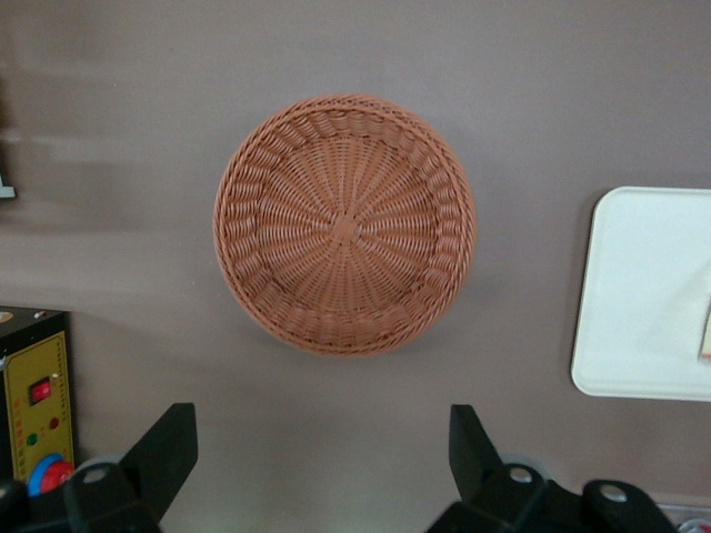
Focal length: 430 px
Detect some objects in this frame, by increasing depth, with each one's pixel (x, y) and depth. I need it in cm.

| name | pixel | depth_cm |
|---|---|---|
| round wicker basket | [343, 224] | 52.3 |
| yellow black control box | [37, 435] | 52.4 |
| white plastic tray | [646, 302] | 53.4 |

